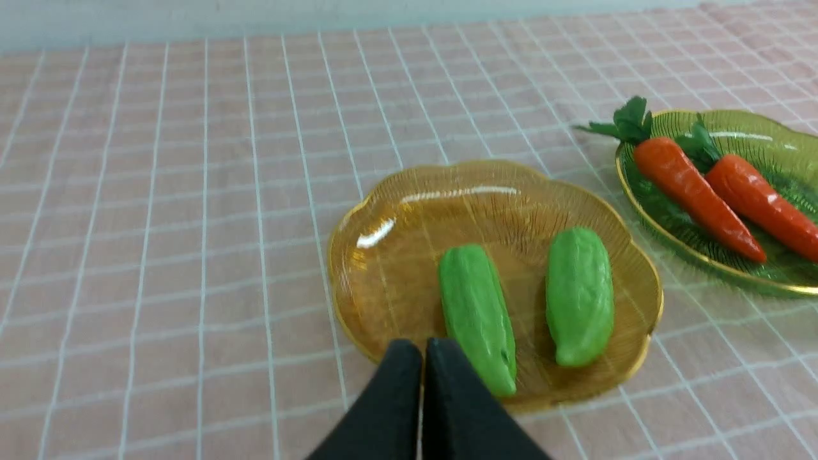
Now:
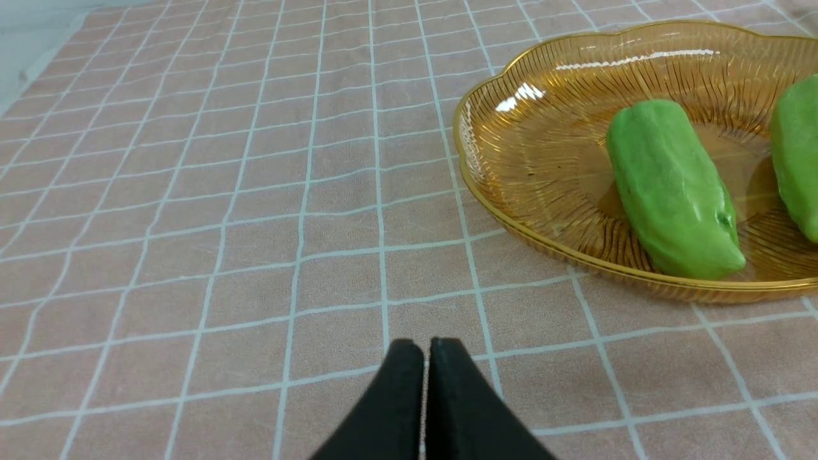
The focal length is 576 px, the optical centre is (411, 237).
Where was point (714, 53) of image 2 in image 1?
[517, 192]
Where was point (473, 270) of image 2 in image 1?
[342, 381]
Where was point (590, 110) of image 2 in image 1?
[430, 228]
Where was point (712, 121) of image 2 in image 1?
[513, 243]
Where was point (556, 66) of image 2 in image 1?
[406, 195]
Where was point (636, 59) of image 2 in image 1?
[466, 191]
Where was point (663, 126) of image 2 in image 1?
[473, 276]
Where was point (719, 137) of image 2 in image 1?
[517, 258]
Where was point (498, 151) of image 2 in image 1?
[361, 270]
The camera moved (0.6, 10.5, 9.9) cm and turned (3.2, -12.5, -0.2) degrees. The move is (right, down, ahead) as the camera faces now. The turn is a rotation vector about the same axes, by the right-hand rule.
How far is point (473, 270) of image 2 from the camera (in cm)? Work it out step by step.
Same point in image 1: (342, 381)
Lens distortion: small
Corrected for the turn = (342, 381) rotated by (-3.2, 12.5, 0.2) degrees = (468, 415)
Disparity in y = 415 - 270 = 145 px
Pixels from centre = 415 - 237 = 178 px
Depth = (focal length * move down - pixels from centre * move ahead) / disparity = (576 * 10.5 - 178 * 9.9) / 145 = (6048 - 1762.2) / 145 = 4285.8 / 145 = 29.6 cm
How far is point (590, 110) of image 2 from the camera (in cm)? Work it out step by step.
Same point in image 1: (430, 228)
Lens distortion: small
Corrected for the turn = (430, 228) rotated by (-3.2, 12.5, 0.2) degrees = (559, 261)
Disparity in y = 261 - 110 = 151 px
Pixels from centre = 261 - 237 = 24 px
Depth = (focal length * move down - pixels from centre * move ahead) / disparity = (576 * 10.5 - 24 * 9.9) / 151 = (6048 - 237.6) / 151 = 5810.4 / 151 = 38.5 cm
